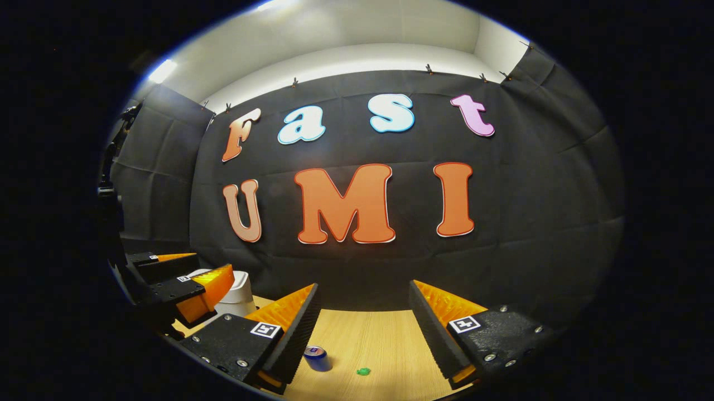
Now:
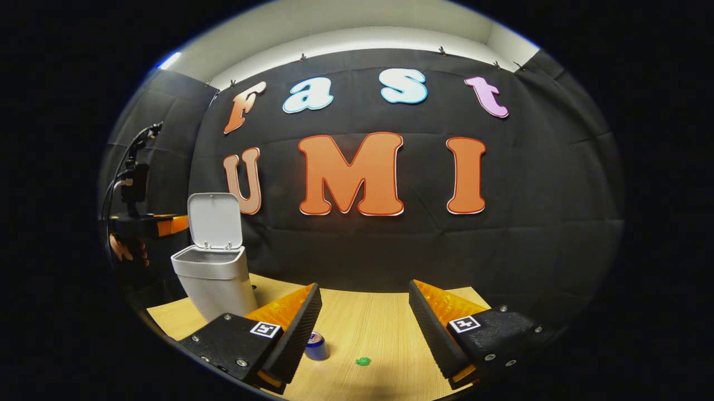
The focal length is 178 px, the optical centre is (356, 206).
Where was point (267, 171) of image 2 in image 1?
[266, 202]
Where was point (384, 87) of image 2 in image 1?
[372, 115]
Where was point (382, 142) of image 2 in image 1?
[373, 174]
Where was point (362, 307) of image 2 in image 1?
[362, 326]
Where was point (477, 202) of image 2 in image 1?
[466, 224]
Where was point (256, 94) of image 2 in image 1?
[252, 122]
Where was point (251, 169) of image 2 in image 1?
[251, 200]
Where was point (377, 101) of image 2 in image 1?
[367, 131]
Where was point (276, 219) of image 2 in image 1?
[277, 247]
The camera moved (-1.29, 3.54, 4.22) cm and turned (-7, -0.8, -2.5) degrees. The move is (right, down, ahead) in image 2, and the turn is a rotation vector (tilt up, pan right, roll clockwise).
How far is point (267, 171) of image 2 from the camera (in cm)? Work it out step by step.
Same point in image 1: (266, 202)
Lens distortion: too large to triangulate
Depth ≈ 61.9 cm
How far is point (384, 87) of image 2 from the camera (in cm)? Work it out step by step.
Same point in image 1: (372, 115)
Lens distortion: too large to triangulate
Depth ≈ 52.2 cm
